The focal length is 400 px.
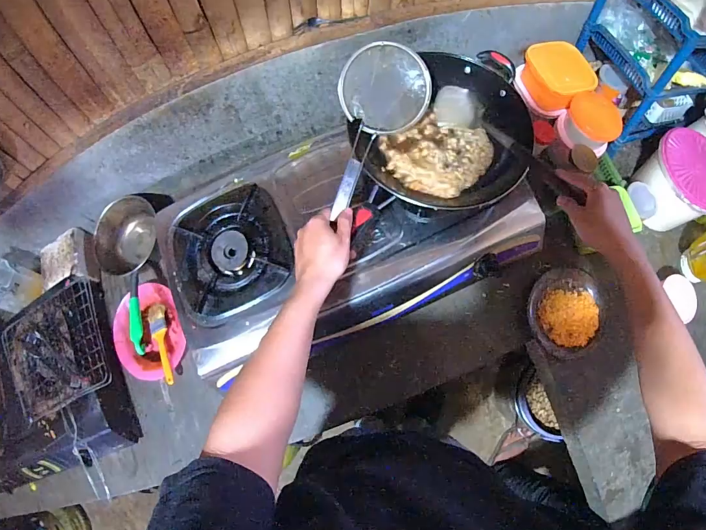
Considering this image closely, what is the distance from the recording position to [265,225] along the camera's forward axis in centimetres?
72.2

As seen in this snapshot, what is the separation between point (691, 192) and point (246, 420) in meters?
0.893

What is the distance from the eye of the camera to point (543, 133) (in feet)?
2.501

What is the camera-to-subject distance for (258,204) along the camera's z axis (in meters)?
0.734

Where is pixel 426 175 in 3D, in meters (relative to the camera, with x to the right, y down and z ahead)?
(0.125, -0.156, 0.672)

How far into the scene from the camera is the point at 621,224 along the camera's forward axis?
15.14 inches

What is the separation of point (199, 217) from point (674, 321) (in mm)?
790

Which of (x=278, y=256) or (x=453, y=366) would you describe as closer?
(x=278, y=256)

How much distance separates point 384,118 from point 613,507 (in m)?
0.938

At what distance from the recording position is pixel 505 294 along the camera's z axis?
2.604ft

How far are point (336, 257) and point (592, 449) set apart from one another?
689 millimetres

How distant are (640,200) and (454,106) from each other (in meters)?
0.462

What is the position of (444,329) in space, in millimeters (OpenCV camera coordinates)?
(183, 131, 784)

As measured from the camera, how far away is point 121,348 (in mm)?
775

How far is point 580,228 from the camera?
0.424m

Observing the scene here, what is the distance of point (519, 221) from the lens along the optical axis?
70.7 cm

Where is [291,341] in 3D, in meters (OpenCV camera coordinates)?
(-0.067, 0.081, 0.420)

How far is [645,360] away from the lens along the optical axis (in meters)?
0.325

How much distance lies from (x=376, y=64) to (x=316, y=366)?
53.8 centimetres
